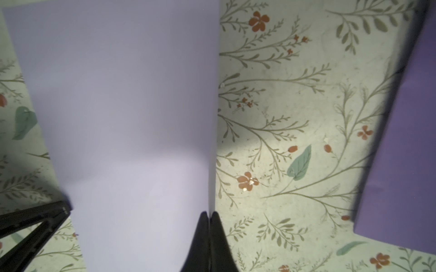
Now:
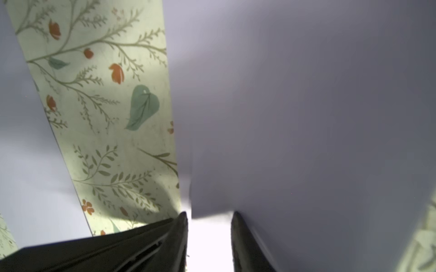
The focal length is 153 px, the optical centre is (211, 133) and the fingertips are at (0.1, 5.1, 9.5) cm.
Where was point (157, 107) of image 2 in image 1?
[37, 120]
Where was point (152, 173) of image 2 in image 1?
[40, 170]
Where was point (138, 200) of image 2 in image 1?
[32, 197]
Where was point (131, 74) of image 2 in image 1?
[13, 99]
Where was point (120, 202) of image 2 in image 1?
[14, 204]
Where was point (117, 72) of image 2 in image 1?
[1, 99]
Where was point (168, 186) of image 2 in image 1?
[55, 176]
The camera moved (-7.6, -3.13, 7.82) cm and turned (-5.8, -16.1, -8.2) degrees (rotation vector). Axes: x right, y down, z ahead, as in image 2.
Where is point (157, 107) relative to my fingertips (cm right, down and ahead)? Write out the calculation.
Same point in image 1: (37, 120)
Lens distortion: small
With the camera's turn undone = (37, 120) rotated by (5.8, 16.1, 8.2) degrees = (115, 92)
Shift in x = 115 - 157 = -42 px
Pixels from centre = 115 - 211 = -96 px
Depth = (focal length * move right - pixels from centre * move ahead) / shift = (153 * (-7.6) - (-96) * 7.82) / (-42) = (-1162.8 - (-750.72)) / (-42) = -412.08 / (-42) = 9.8 cm
Right of the camera = (x - centre x) * depth / focal length = (157 - 211) * 9.8 / 153 = -3.5 cm
Down from the camera = (y - centre y) * depth / focal length = (107 - 133) * 9.8 / 153 = -1.7 cm
Offset = (right, down, depth) - fingertips = (-3.5, -1.7, 9.8) - (0.1, 5.1, 9.5) = (-3.6, -6.8, 0.3) cm
Would closing now pinch that exact spot? no
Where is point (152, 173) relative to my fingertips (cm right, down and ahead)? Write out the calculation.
Same point in image 1: (40, 170)
Lens distortion: small
With the camera's turn undone = (40, 170) rotated by (5.8, 16.1, 8.2) degrees = (115, 131)
Shift in y = 131 - 173 = -42 px
Pixels from centre = 131 - 133 = -2 px
Depth = (focal length * move down - pixels from centre * move ahead) / shift = (153 * (-3.13) - (-2) * 7.82) / (-42) = (-478.89 - (-15.64)) / (-42) = -463.25 / (-42) = 11.0 cm
Right of the camera ~ -4.3 cm
Down from the camera ~ 2.7 cm
Offset = (right, down, depth) - fingertips = (-4.3, 2.7, 11.0) - (0.1, 5.1, 9.5) = (-4.4, -2.4, 1.5) cm
Would closing now pinch that exact spot? no
